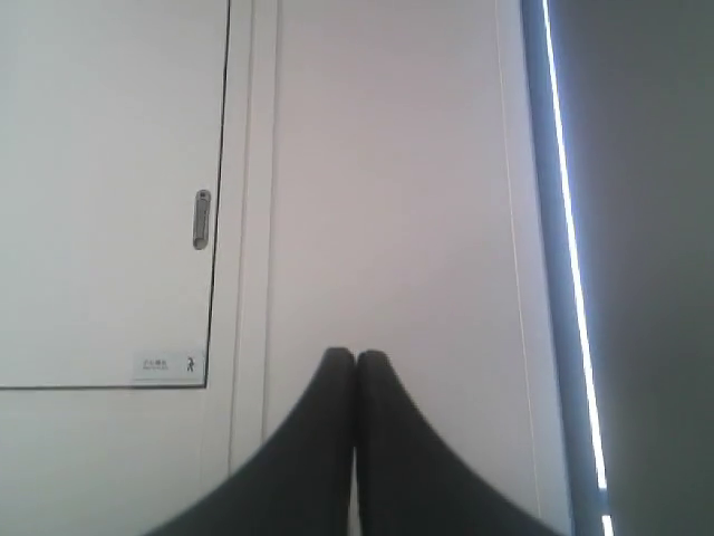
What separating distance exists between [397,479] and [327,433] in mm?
15

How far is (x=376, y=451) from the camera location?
0.08 metres

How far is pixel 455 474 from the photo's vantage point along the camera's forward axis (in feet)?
0.24

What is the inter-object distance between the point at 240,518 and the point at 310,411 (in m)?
0.03

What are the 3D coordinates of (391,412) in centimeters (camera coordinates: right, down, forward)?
(0.6, 2.7, 8.8)

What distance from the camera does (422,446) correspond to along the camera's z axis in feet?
0.26

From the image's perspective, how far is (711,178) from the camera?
0.20m

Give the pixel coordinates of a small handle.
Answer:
(201, 219)

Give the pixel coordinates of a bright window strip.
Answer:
(571,246)

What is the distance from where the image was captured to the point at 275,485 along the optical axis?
0.07 m

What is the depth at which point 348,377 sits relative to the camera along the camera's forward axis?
100mm

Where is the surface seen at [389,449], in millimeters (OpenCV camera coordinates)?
(5, 29, 78)

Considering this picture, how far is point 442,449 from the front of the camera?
7.9cm

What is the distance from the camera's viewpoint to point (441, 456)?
76 mm
